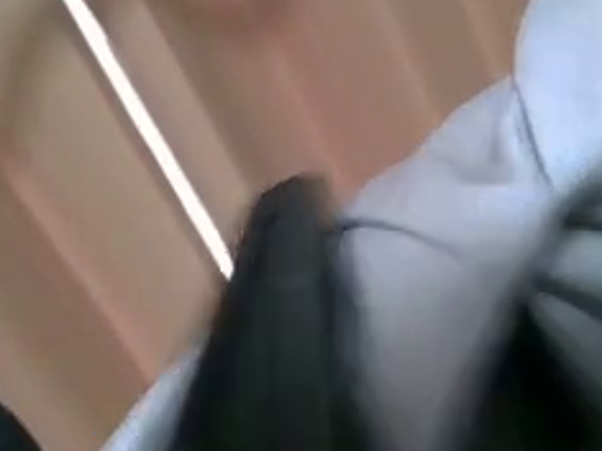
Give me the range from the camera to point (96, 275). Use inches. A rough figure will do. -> 25 inches
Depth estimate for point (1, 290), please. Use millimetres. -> 622 millimetres
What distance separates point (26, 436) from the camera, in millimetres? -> 509 millimetres
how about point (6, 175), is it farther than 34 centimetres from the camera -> yes
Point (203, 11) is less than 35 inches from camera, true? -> yes
